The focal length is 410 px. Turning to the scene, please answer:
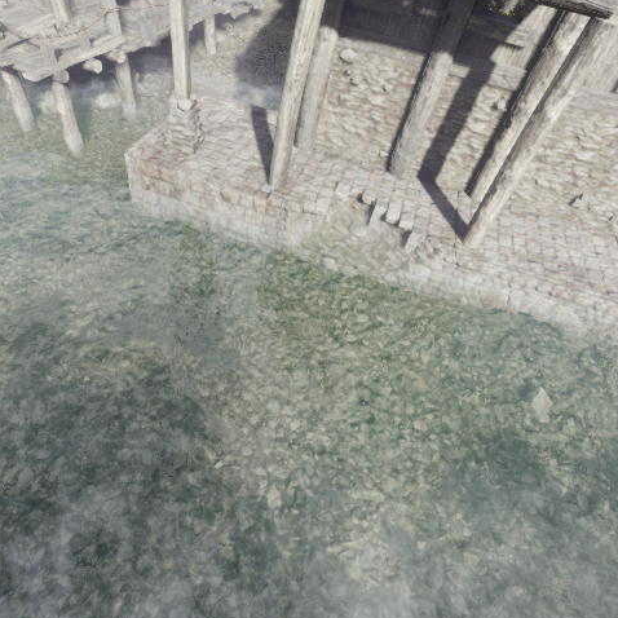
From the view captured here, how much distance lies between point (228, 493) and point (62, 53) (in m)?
12.1

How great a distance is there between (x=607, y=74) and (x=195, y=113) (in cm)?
882

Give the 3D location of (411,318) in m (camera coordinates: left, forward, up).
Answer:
(-2.29, 9.50, -0.19)

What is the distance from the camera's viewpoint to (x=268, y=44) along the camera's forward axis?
631 inches

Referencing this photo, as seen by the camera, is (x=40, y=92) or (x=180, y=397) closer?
(x=180, y=397)

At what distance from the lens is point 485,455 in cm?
778

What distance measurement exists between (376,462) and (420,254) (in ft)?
15.2

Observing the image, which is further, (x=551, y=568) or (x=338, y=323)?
(x=338, y=323)

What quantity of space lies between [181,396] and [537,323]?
26.2 feet

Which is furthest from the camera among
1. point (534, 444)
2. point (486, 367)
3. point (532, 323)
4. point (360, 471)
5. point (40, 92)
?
point (40, 92)

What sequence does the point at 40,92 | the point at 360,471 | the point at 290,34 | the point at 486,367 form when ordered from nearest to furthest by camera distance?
the point at 360,471 < the point at 486,367 < the point at 40,92 < the point at 290,34

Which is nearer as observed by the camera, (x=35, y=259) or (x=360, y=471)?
(x=360, y=471)

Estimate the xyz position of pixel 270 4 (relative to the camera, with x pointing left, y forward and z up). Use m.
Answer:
(1.69, 17.20, 13.31)

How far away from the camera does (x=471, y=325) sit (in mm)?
9568

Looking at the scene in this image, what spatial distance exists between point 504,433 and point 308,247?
578 cm

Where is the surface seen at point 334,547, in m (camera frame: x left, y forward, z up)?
(-0.36, 6.50, -3.57)

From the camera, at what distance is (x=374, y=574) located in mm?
6364

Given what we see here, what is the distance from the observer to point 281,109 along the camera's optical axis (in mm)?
8294

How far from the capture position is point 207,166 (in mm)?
9772

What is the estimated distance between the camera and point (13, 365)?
755cm

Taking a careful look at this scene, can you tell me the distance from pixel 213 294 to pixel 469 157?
711 cm

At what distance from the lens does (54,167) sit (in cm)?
1132

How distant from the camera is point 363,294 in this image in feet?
32.1
